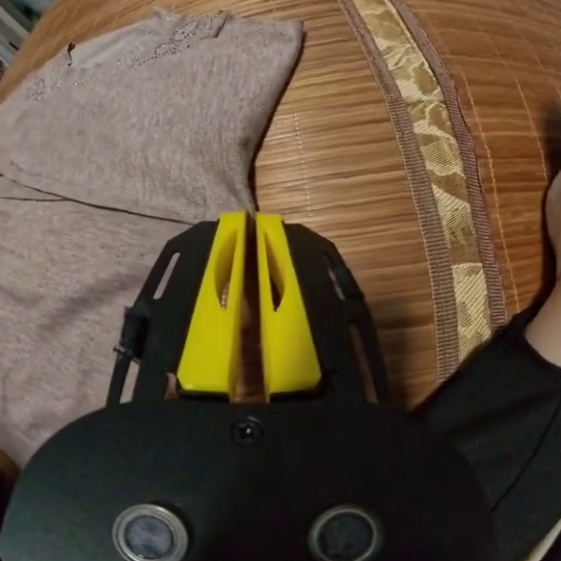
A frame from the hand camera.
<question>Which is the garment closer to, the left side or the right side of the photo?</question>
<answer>The left side</answer>
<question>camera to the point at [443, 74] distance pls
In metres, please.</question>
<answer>0.170 m</answer>
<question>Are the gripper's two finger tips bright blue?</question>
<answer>No, the gripper's finger tips are yellow.</answer>
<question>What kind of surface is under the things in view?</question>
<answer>It is a brown mat of thin, wood-like strips with stitching across it.</answer>
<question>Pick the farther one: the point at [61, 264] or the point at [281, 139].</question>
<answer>The point at [61, 264]</answer>
